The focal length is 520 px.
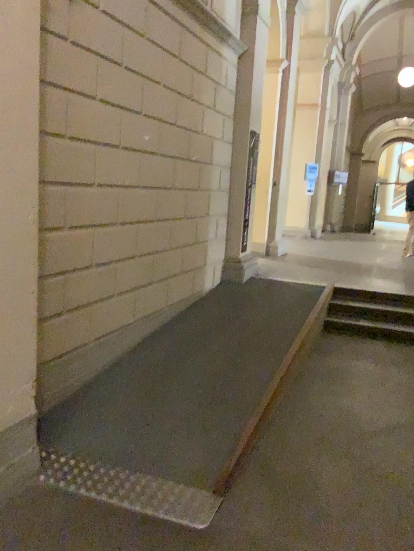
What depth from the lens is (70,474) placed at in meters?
2.70

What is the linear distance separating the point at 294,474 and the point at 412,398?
1623 millimetres

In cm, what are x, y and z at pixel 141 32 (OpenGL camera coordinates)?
(-50, 184, -395)

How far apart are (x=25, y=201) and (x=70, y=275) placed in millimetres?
1040

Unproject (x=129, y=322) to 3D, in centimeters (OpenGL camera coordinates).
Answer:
(-64, -38, -429)

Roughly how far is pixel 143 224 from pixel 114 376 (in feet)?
4.19

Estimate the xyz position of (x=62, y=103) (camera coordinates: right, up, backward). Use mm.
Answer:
(-868, 1034, -3141)

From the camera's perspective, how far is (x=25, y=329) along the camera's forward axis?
2546 millimetres

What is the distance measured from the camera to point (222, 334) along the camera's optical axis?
4.69 metres

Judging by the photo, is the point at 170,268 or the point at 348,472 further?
the point at 170,268

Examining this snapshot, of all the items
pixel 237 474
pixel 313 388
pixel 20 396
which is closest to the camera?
pixel 20 396

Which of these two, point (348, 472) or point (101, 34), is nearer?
point (348, 472)

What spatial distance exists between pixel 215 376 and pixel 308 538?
1.64 meters

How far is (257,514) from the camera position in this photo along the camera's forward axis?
250 centimetres

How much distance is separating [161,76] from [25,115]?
224cm

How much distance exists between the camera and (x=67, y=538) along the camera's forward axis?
88.3 inches

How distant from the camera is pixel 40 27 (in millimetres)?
2760

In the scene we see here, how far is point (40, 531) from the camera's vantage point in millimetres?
2276

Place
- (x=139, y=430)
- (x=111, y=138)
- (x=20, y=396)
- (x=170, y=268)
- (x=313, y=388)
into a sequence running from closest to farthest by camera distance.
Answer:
(x=20, y=396)
(x=139, y=430)
(x=111, y=138)
(x=313, y=388)
(x=170, y=268)

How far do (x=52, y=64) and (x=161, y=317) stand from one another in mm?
2526

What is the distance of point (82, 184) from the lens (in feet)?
11.2

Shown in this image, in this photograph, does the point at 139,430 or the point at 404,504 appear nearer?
the point at 404,504

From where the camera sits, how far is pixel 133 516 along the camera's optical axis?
241 cm
